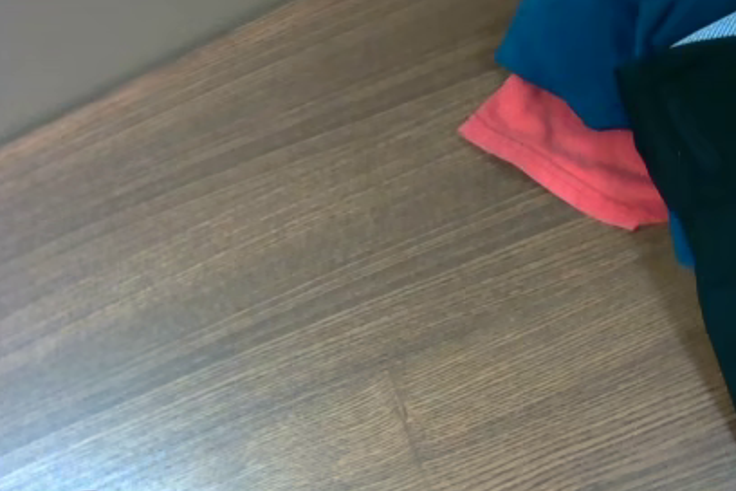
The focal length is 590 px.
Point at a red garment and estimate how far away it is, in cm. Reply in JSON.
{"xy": [525, 129], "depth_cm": 36.3}
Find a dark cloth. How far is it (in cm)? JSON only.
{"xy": [581, 29], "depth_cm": 33.8}
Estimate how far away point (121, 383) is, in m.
0.366
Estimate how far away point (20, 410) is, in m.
0.373
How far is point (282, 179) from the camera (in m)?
0.387
